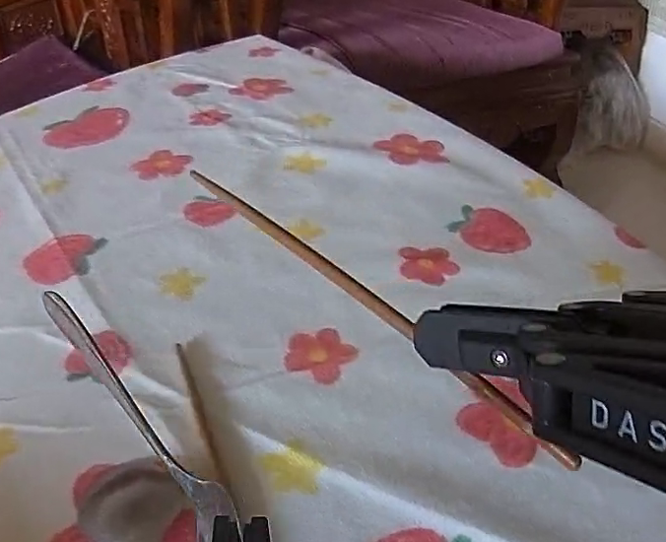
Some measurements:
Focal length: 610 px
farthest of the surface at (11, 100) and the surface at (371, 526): the surface at (11, 100)
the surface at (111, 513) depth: 220mm
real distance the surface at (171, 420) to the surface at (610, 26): 1566mm
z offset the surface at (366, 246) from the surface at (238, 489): 127mm
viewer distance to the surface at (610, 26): 1385mm
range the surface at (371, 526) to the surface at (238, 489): 57mm
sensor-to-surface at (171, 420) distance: 260mm
